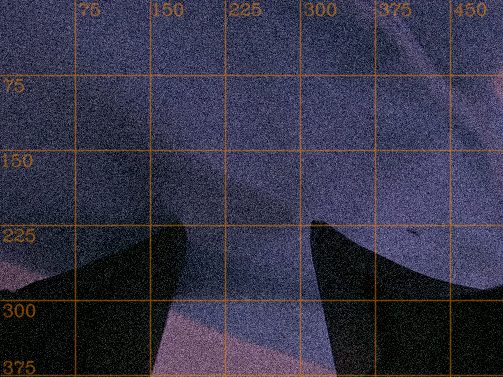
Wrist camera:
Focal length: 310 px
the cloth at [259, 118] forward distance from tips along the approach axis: 3 centimetres
